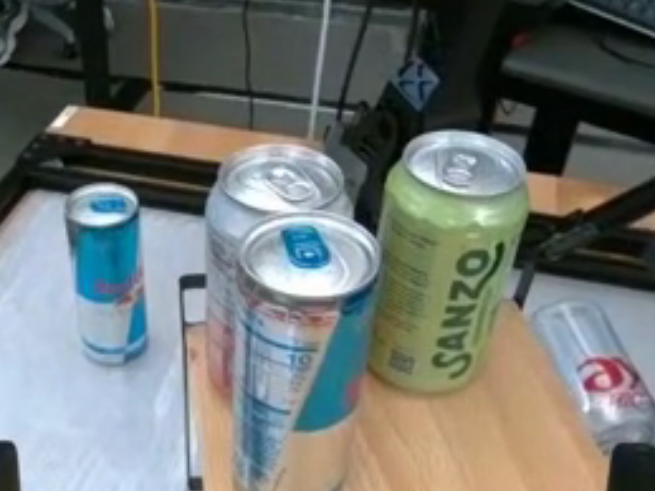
Would a coin placed midway between the tall silver-and-blue can at (104, 208) and the green can at (459, 183) be on the right of the green can at (459, 183) in the photo?
no
Wiping the photo from its left edge toward its right edge, which gets reached sooner, the green can at (459, 183) or the tall silver-and-blue can at (104, 208)?
the tall silver-and-blue can
